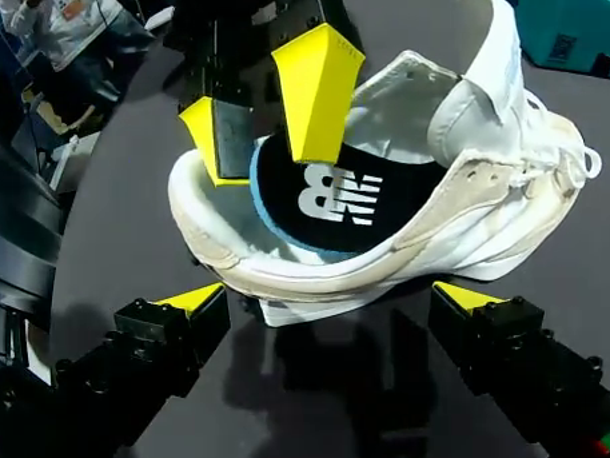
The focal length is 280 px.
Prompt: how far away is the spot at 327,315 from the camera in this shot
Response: 17.8 cm

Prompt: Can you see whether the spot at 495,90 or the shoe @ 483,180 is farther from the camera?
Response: the shoe @ 483,180

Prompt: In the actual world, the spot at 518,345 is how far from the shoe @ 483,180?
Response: 6.3 cm

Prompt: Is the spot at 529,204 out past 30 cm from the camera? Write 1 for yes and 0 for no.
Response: 0

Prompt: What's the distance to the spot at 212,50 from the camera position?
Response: 9.7 cm

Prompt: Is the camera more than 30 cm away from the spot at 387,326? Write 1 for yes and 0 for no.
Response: 0

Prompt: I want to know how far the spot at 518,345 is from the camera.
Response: 5.6 cm

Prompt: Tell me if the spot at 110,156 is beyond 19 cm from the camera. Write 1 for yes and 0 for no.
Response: 1

